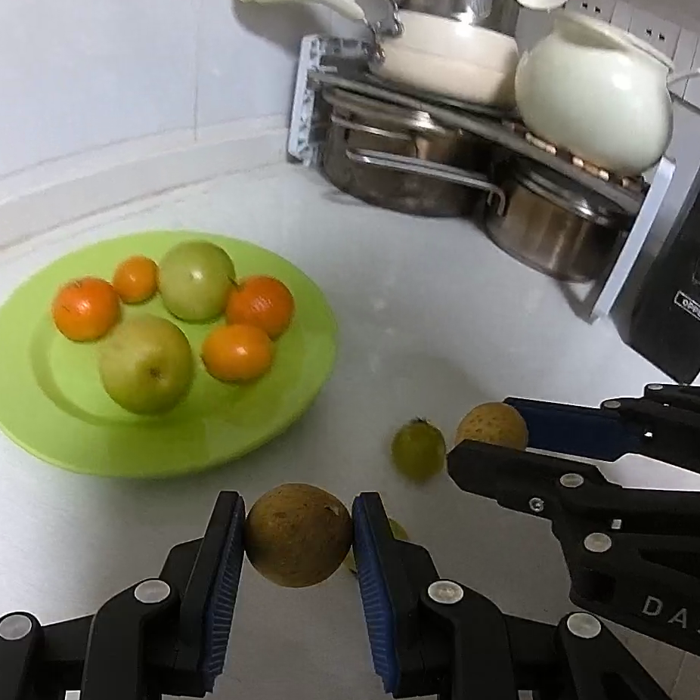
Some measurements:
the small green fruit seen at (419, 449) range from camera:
22.1 cm
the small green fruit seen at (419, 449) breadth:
3.0 cm
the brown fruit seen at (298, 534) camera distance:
10.7 cm
